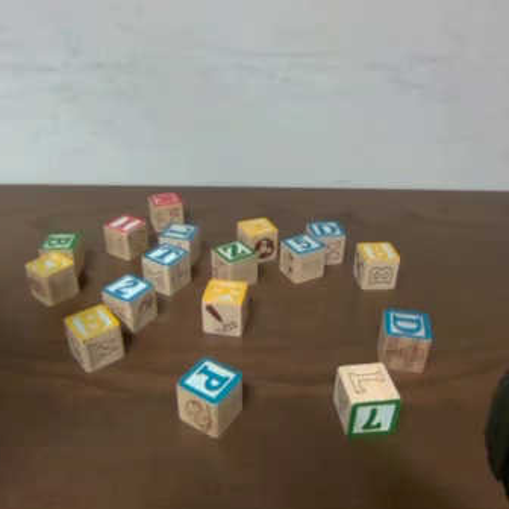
Input: Does the blue-faced cube at (209, 385) fit in 0.74 inches of space side to side? Reply YES or NO.
Output: NO.
Input: From this vantage point, how far off is the blue-faced cube at (209, 385)?
Output: I'd estimate 11.5 inches.
